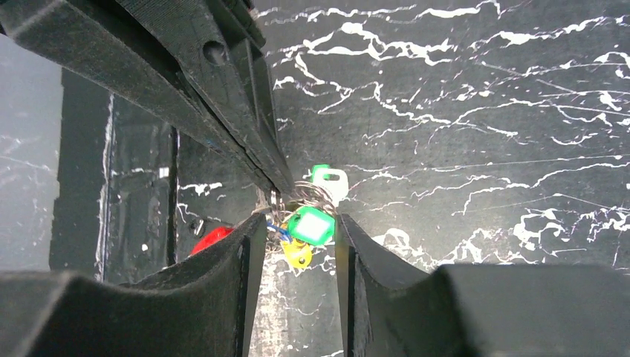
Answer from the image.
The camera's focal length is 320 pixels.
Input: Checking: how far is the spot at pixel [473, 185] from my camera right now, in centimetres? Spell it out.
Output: twenty-nine centimetres
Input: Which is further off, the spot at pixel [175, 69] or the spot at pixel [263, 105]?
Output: the spot at pixel [263, 105]
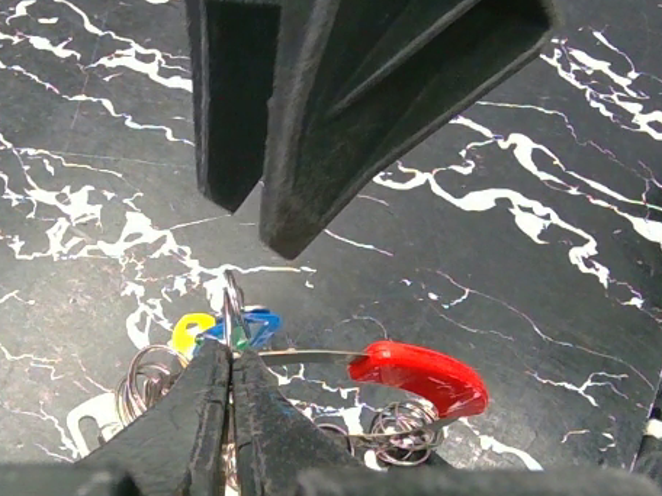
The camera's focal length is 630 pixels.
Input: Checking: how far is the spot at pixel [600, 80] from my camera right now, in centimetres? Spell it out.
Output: forty centimetres
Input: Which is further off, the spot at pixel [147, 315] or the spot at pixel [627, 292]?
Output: the spot at pixel [627, 292]
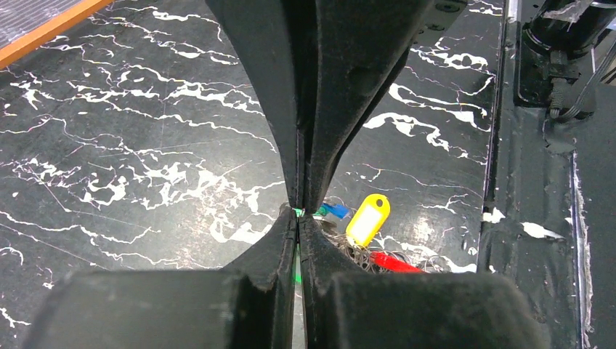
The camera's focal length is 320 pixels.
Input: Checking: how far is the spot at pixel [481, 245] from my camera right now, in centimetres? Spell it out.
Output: twenty-five centimetres
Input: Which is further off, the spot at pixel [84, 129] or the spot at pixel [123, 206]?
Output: the spot at pixel [84, 129]
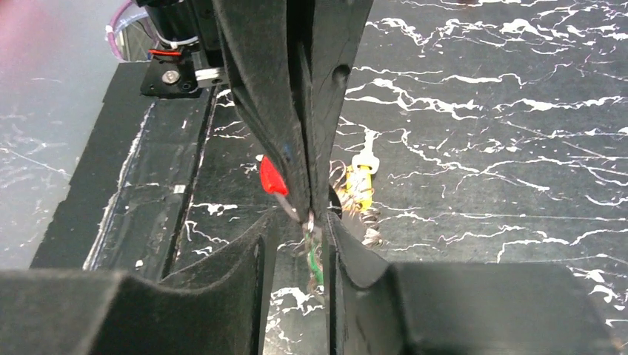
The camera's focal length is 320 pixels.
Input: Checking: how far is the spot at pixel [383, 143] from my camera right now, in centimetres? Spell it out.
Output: thirty-two centimetres
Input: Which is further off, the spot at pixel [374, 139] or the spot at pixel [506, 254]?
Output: the spot at pixel [374, 139]
